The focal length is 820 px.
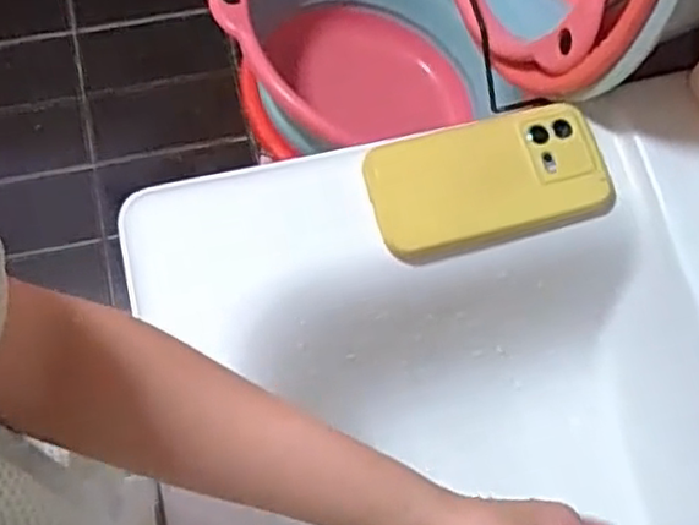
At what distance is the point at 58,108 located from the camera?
5.269 feet

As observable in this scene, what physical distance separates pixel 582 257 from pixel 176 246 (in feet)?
0.989

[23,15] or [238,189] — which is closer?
[238,189]

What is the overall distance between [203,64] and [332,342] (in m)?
1.285

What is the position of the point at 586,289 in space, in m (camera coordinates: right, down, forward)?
(0.184, 0.021, 0.640)

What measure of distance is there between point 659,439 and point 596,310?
10.9 centimetres

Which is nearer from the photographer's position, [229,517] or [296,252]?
[229,517]

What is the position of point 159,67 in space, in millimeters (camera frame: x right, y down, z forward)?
(-412, -422, 1745)

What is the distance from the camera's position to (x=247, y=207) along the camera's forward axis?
0.587 meters

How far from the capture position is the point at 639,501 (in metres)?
0.648

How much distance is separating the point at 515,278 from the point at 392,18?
558mm

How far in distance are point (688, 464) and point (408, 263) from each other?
0.874 ft

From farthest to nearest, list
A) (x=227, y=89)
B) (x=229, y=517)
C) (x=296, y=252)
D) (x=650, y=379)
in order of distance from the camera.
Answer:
(x=227, y=89) → (x=650, y=379) → (x=296, y=252) → (x=229, y=517)

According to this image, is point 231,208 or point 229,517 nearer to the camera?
point 229,517

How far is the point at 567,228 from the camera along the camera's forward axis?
1.975 ft

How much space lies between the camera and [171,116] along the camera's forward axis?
163.6cm

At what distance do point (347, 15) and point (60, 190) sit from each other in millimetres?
823

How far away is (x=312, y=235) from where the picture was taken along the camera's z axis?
58.6 centimetres

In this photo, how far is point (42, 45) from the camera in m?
1.722

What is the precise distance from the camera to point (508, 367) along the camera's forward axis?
2.212 ft

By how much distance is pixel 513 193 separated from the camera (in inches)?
23.28

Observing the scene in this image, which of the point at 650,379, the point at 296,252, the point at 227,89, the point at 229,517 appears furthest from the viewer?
the point at 227,89

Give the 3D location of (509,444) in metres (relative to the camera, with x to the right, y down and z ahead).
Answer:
(0.132, 0.151, 0.685)
